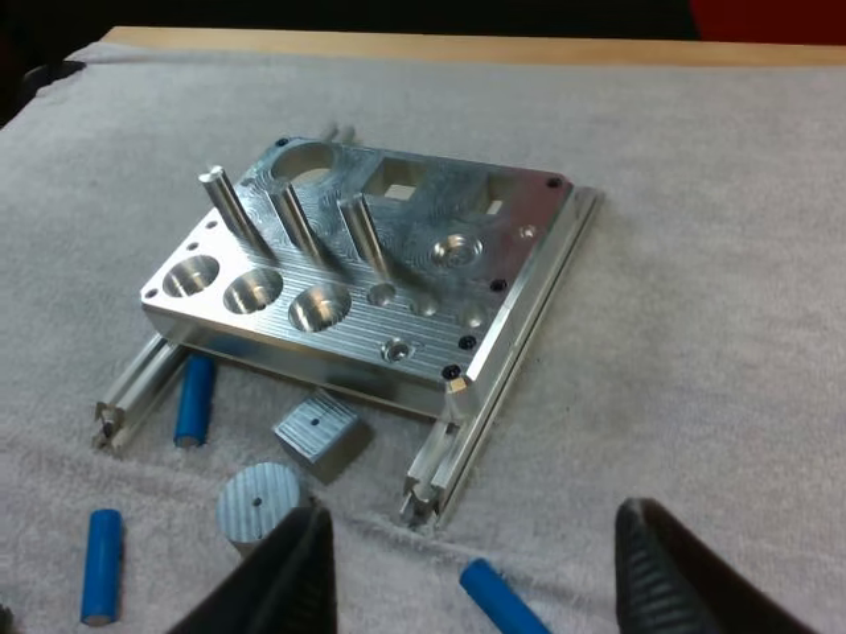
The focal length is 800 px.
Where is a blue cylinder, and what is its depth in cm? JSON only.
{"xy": [98, 610], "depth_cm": 44.3}
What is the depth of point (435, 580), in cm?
43.0
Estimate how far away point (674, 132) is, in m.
0.63
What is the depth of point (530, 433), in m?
0.48
